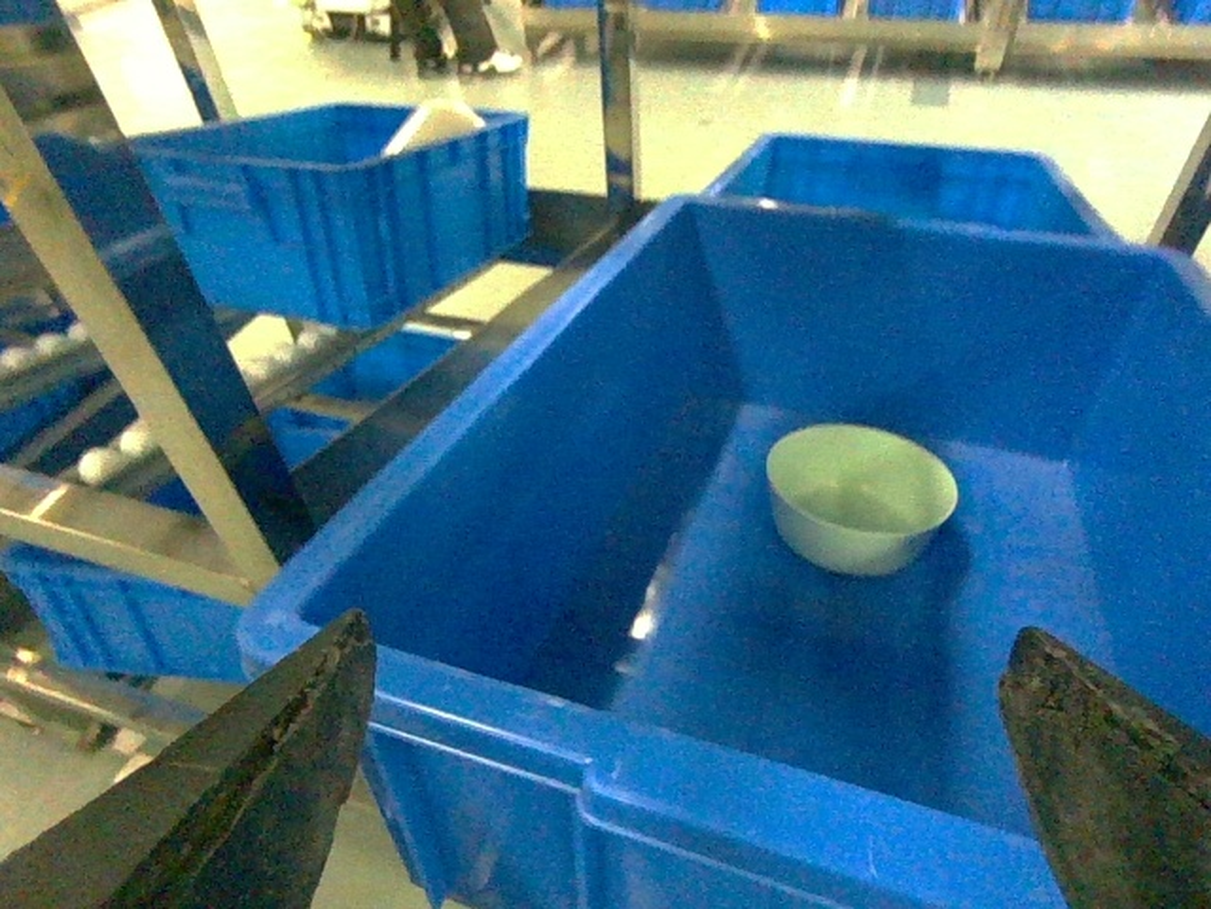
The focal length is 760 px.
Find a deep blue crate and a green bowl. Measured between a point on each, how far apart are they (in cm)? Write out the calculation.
Deep blue crate: pixel (625, 794), depth ≈ 17.5 cm
Green bowl: pixel (863, 495), depth ≈ 54.9 cm
Difference in the image plane ≈ 18.3 cm
Depth difference = 54.9 - 17.5 = 37.4 cm
Straight-line distance = √(difference in the image plane² + depth difference²) = √(18.3² + 37.4²) = 41.6 cm
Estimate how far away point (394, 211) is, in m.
0.772
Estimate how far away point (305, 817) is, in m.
0.082
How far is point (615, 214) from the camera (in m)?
1.010
